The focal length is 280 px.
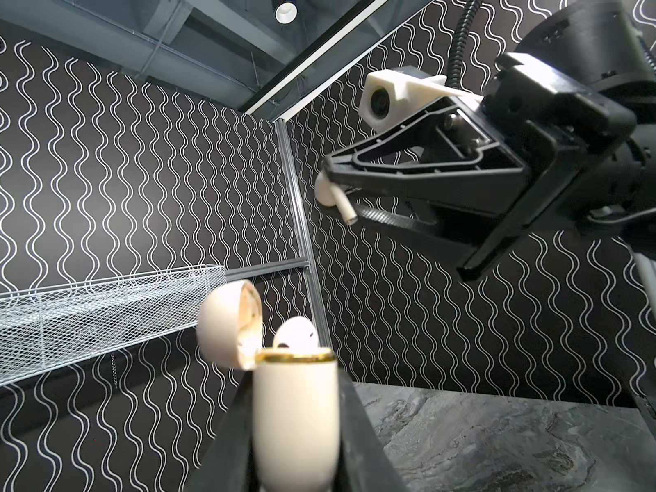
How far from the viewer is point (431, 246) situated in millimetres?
146

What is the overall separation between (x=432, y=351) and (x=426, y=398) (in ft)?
0.426

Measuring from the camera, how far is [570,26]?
0.579ft

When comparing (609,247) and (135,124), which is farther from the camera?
(135,124)

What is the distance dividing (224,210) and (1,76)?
529 mm

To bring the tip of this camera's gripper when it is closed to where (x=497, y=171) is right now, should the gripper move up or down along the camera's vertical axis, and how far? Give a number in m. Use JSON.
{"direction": "up", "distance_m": 0.074}

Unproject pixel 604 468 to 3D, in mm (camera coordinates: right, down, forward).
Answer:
(401, 305, 473)

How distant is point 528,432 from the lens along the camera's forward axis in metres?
0.571

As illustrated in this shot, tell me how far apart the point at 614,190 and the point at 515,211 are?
0.062 meters

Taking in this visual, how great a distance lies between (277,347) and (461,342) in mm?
832

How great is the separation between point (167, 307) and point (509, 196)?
0.548m

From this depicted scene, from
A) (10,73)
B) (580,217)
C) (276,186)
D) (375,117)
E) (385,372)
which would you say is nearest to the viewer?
(580,217)

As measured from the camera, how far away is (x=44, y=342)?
353 millimetres

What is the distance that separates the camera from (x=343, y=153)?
135 mm

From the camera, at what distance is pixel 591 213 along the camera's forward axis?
5.87 inches

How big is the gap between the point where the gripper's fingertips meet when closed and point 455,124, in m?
0.133

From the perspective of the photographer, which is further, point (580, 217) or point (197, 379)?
point (197, 379)

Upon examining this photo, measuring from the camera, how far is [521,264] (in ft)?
2.274

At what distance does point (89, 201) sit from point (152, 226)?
13.6cm

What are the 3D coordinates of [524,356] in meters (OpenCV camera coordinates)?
(0.454, 0.241, 0.715)

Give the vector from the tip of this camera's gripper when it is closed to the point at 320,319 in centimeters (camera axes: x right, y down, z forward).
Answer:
(-2.6, 20.7, 94.9)

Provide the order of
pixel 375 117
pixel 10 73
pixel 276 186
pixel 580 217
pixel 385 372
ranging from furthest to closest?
pixel 276 186
pixel 385 372
pixel 10 73
pixel 375 117
pixel 580 217

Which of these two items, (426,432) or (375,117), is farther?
(426,432)

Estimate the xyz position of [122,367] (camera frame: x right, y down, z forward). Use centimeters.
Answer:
(-42.9, 23.7, 54.2)

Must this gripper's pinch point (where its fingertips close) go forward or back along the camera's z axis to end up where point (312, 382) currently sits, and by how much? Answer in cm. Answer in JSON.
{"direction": "back", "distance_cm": 3.1}

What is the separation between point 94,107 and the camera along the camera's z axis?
58.6cm

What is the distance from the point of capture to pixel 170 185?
70.0 cm
